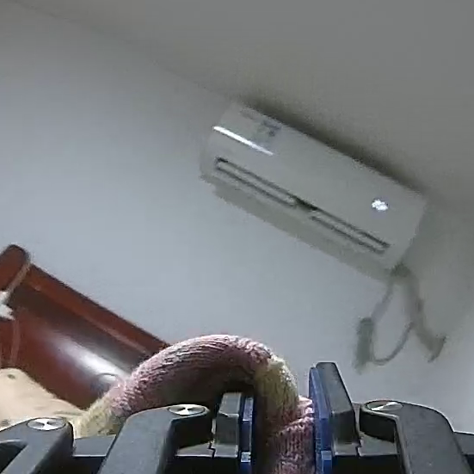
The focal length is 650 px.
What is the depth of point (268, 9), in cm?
190.1
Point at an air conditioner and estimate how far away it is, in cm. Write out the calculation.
Position in the image: (314, 190)
Endpoints: (204, 135), (412, 243)
Size in the image = sqrt((412 - 204)^2 + (243 - 135)^2) = 234 px
Physical size ≈ 86.1 cm
Distance from the camera = focal length * physical size / size in the image = 650 * 86.1 / 234 = 239.2 cm
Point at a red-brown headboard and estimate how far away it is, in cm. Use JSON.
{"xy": [77, 323], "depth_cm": 215.4}
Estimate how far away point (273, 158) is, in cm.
235.8
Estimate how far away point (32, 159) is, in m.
2.402
